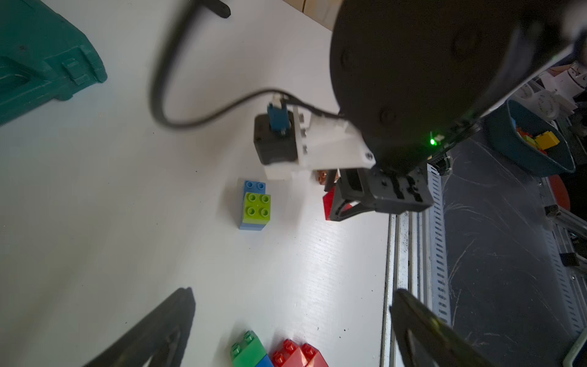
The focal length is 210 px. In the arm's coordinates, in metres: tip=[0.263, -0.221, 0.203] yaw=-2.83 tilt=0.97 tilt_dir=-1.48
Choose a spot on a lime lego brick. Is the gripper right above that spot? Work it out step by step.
Lime lego brick: pixel (257, 203)
Going straight down, the gripper lands at: (246, 295)
Gap right in the image ≈ 0.000 m
Gap up in the image ≈ 0.102 m
Image right, in the arm's axes = (cos(yaw), sin(yaw)) = (cos(-2.83), sin(-2.83)) = (-0.952, -0.307)
Image up, in the arm's axes = (-sin(yaw), cos(yaw)) = (0.307, -0.952)
Move = gap right × image right + gap up × image up = 0.000 × (-0.952, -0.307) + 0.102 × (0.307, -0.952) = (0.031, -0.097) m
Target = tip + move = (0.263, -0.221) + (0.031, -0.097) = (0.294, -0.318) m
Length of the move = √(0.031² + (-0.097)²) = 0.102 m
Lined up (within 0.02 m)? 0.102 ≥ 0.02, so no
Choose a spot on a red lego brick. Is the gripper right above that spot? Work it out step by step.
Red lego brick: pixel (294, 356)
Going straight down, the gripper lands at: (246, 295)
Gap right in the image ≈ 0.056 m
Gap up in the image ≈ -0.056 m
Image right, in the arm's axes = (cos(yaw), sin(yaw)) = (cos(-2.83), sin(-2.83)) = (-0.952, -0.307)
Image up, in the arm's axes = (-sin(yaw), cos(yaw)) = (0.307, -0.952)
Move = gap right × image right + gap up × image up = 0.056 × (-0.952, -0.307) + (-0.056) × (0.307, -0.952) = (-0.071, 0.036) m
Target = tip + move = (0.263, -0.221) + (-0.071, 0.036) = (0.192, -0.185) m
Length of the move = √((-0.071)² + 0.036²) = 0.080 m
Lined up (within 0.02 m)? 0.080 ≥ 0.02, so no
